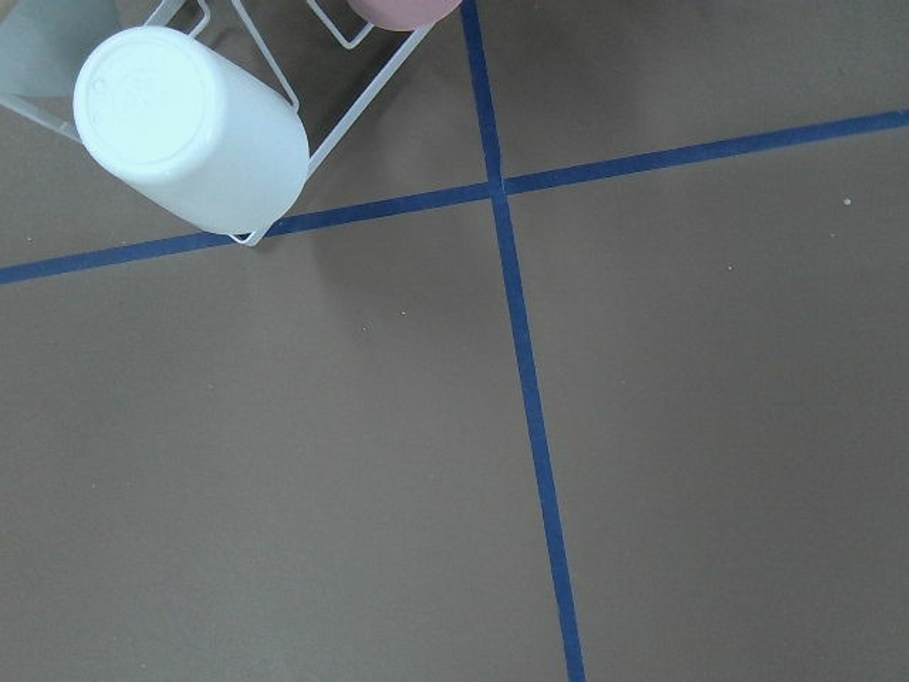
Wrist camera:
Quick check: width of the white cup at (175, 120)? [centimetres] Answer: 5.9 centimetres
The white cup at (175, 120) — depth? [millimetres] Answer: 234 millimetres
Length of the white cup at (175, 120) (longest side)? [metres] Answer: 0.095 metres
